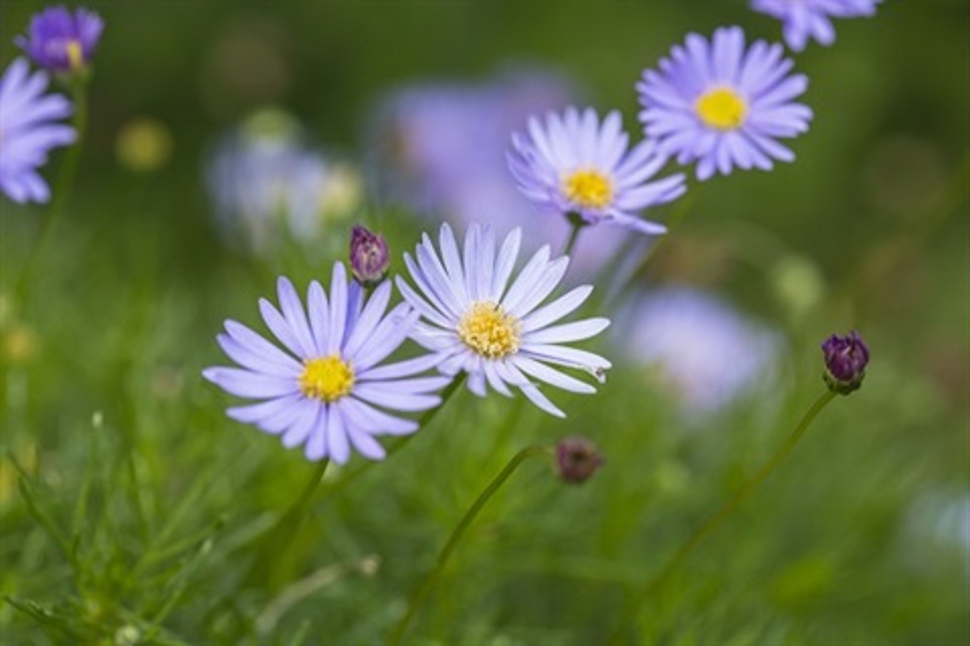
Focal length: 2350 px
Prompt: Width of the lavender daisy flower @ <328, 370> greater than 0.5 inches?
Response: Yes.

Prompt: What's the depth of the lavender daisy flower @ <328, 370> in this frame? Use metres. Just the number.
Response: 0.277

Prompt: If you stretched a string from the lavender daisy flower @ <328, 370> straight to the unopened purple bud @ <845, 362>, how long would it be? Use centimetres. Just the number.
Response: 6.3

